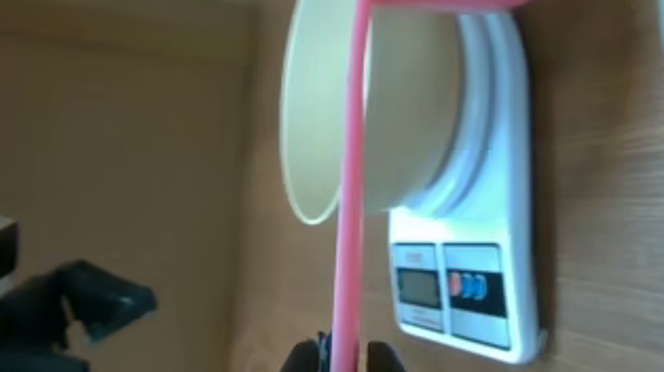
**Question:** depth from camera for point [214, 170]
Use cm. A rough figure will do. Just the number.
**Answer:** 118

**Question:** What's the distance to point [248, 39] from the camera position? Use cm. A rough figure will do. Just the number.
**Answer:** 120

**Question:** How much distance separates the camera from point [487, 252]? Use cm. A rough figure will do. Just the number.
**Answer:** 37

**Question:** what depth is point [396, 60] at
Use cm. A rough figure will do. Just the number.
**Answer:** 33

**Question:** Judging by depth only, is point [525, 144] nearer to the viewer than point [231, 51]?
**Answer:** Yes.

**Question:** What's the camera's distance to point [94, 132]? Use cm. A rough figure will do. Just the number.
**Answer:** 113

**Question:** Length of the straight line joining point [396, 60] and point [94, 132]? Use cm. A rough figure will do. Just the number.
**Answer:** 90

